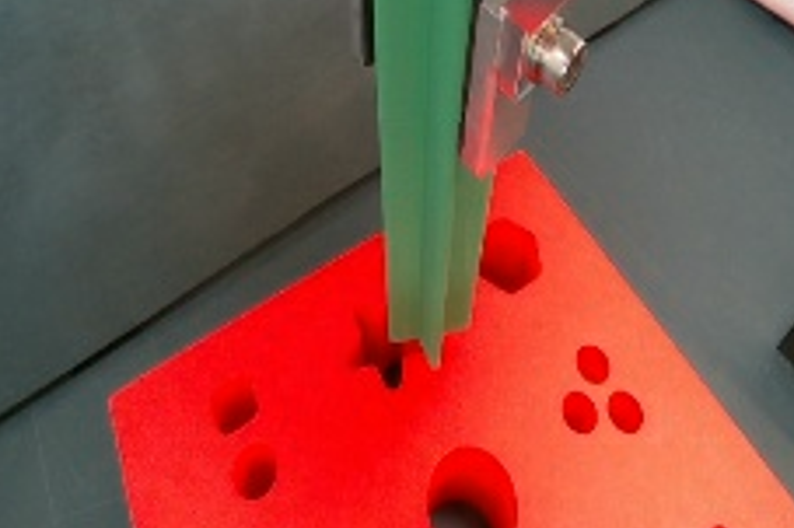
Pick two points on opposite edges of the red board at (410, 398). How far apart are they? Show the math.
Actual size ≈ 26.0 cm
Opposite edges: (117, 398), (711, 398)
Size in the image = 711 - 117 = 594 px
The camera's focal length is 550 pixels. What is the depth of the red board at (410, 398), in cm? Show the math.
Distance from the camera = focal length · actual size / size in the image = 550 · 26.0 / 594 = 24.1 cm
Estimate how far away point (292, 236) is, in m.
0.343
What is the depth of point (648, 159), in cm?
38.3
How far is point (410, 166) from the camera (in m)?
0.164
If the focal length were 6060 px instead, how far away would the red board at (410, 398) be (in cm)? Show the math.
Distance from the camera = focal length · actual size / size in the image = 6060 · 26.0 / 594 = 265.3 cm
